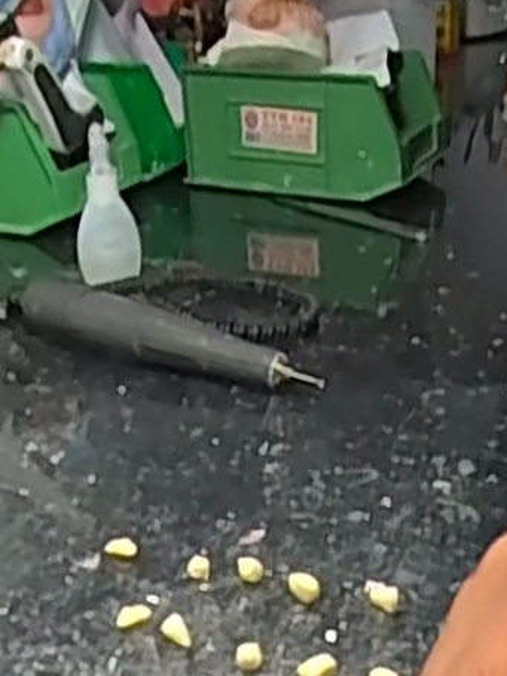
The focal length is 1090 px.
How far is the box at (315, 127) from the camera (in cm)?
78.5
